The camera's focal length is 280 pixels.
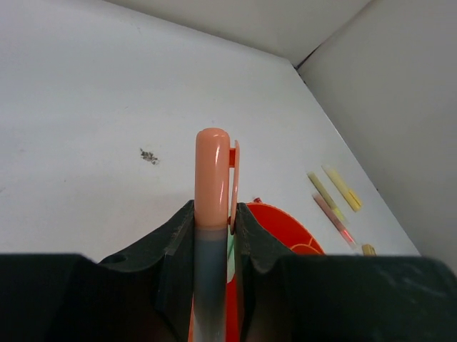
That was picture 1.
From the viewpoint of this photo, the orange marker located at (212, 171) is 10.4 cm away.
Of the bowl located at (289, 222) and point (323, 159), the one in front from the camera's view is the bowl located at (289, 222).
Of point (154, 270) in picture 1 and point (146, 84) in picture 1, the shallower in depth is point (154, 270) in picture 1.
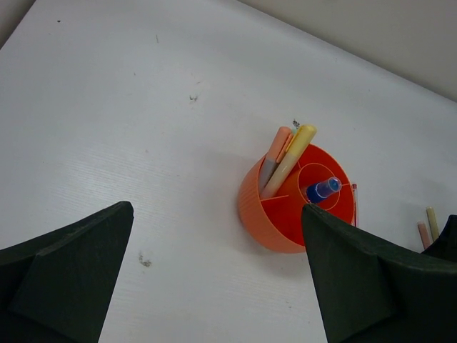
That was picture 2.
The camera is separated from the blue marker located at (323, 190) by 31.2 cm.
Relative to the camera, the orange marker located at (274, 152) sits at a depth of 34.8 cm.
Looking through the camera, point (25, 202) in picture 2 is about 34.0 cm away.
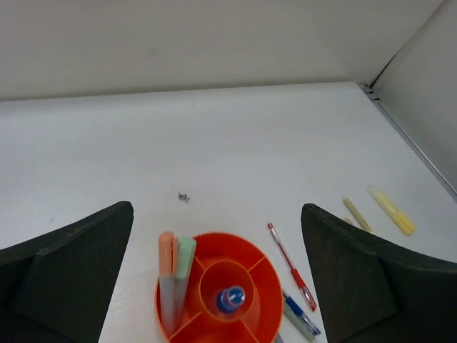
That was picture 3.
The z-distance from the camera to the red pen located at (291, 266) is 45.0 cm.
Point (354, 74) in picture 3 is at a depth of 81.6 cm.
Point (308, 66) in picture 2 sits 58.8 cm from the camera.
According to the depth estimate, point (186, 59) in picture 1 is 45.2 cm from the camera.
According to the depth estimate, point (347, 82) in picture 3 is 81.8 cm from the camera.
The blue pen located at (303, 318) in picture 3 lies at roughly 40.7 cm from the camera.
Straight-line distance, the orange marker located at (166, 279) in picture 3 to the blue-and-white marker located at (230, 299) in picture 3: 7.7 cm.
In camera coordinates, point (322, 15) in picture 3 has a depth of 59.0 cm.
